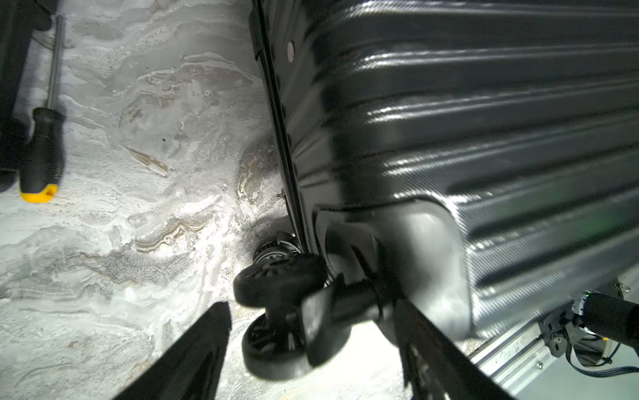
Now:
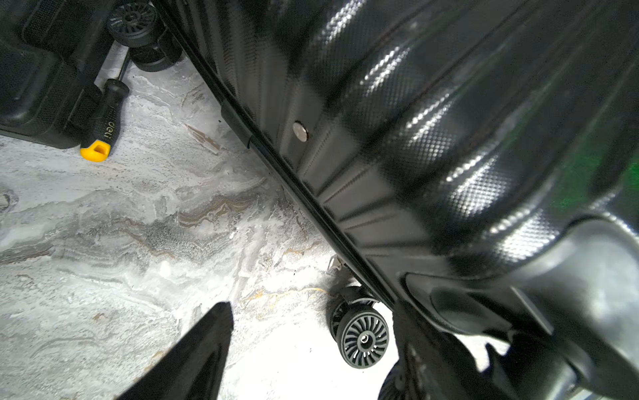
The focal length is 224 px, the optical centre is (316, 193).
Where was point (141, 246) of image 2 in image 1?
[102, 276]
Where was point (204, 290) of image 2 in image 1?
[171, 308]
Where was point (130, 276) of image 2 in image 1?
[96, 305]
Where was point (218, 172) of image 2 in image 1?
[170, 195]
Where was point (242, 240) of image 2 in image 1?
[203, 258]
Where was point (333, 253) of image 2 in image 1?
hidden
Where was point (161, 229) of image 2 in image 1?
[119, 258]
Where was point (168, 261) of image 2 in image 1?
[132, 287]
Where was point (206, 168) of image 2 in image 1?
[157, 192]
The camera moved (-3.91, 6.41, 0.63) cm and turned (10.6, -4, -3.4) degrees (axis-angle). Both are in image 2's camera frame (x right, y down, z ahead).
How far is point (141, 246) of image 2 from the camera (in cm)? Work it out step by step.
In image 1: (102, 276)
Lens distortion: small
Corrected for the turn = (102, 276) rotated by (-10.6, 4, 3.4) degrees = (109, 307)
Parallax in y = 307 - 246 = 61 px
Pixels from centre = 307 - 193 = 114 px
Depth = (focal length * move down - pixels from centre * move ahead) / parallax = (224 * 6.41 - 114 * 0.63) / 61 = (1435.84 - 71.82) / 61 = 1364.02 / 61 = 22.4 cm
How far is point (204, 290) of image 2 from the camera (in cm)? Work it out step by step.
In image 1: (171, 308)
Lens distortion: small, but non-square pixels can throw off triangulation
Depth ~ 23.5 cm
